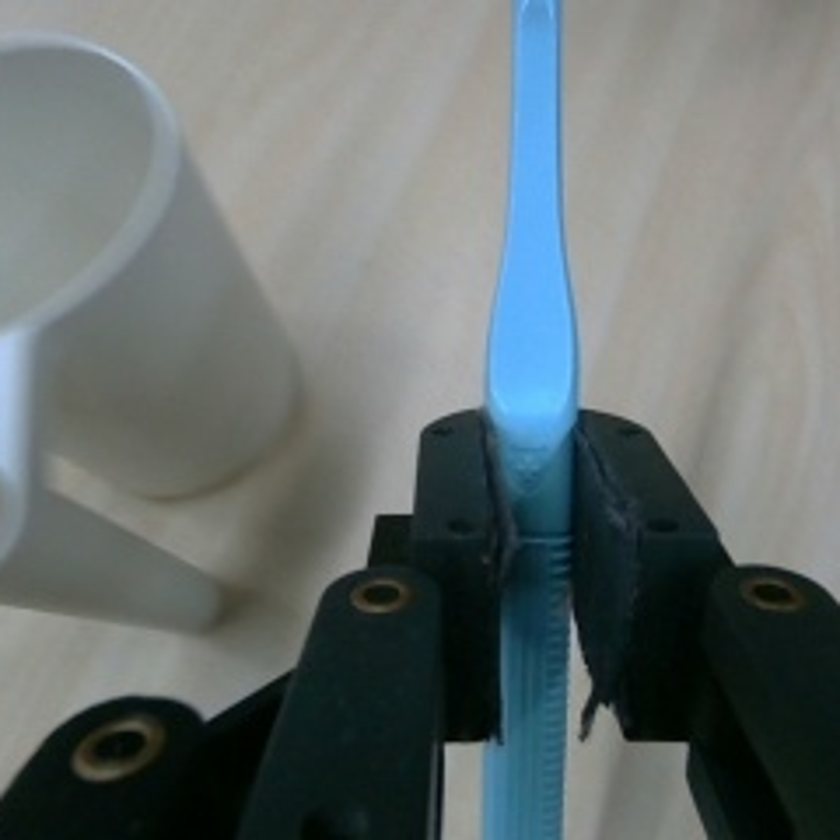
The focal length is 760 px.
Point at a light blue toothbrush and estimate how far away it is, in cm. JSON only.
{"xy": [530, 334], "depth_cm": 9.3}
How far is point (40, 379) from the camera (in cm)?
12.7
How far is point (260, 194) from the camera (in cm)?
26.1
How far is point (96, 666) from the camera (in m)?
0.205
